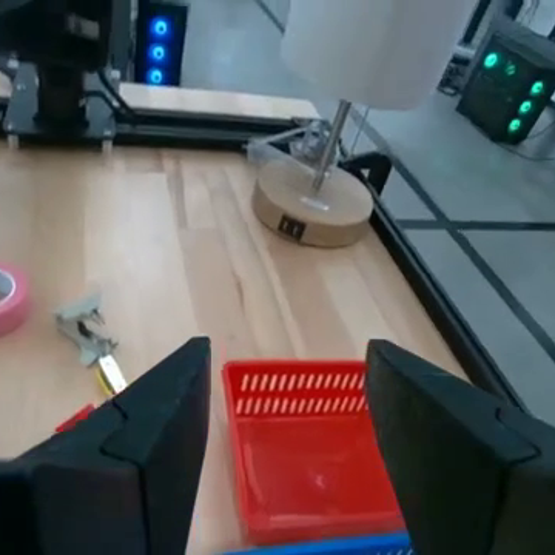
Prompt: In the frame, is the metal-clawed stapler remover at pixel (84, 327) left or right of the gripper jaws?
Response: Left.

Prompt: As seen from the wrist camera, should the red basket at pixel (310, 440) be pushed left or right so that it lines up with the gripper?
Response: Left.

Prompt: When the metal-clawed stapler remover at pixel (84, 327) is moved to the red basket at pixel (310, 440), is the motion up or down in the image?
Response: Down.

